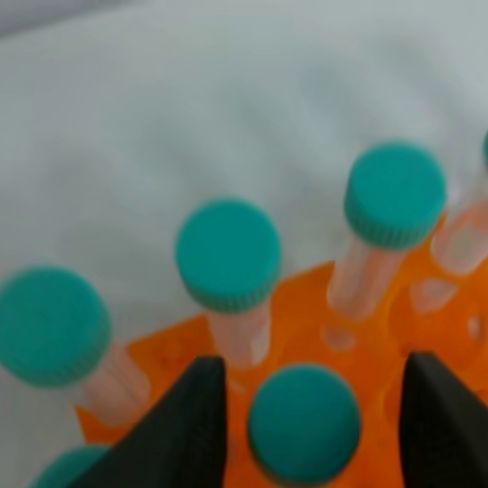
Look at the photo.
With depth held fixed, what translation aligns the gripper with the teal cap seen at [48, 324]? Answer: Left 2.1in; up 0.6in
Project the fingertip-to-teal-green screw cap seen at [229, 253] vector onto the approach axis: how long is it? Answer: 1.0in
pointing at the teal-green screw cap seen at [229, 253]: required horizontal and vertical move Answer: Left 0.8in; up 0.8in
